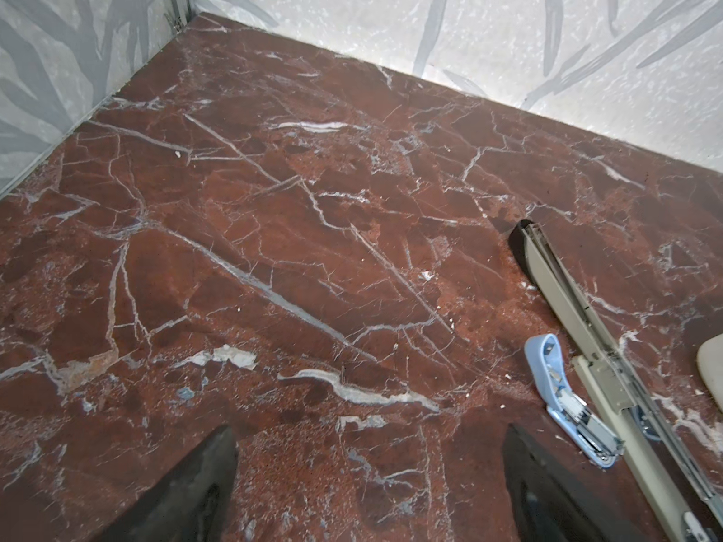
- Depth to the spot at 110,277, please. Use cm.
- 24.3 centimeters or so.
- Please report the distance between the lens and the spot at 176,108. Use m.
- Roughly 0.352 meters from the viewpoint.
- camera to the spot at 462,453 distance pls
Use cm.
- I'd say 22.5 centimeters.
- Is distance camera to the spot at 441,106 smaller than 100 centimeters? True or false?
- true
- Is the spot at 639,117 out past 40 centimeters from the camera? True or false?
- true
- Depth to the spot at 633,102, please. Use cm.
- Approximately 51.4 centimeters.
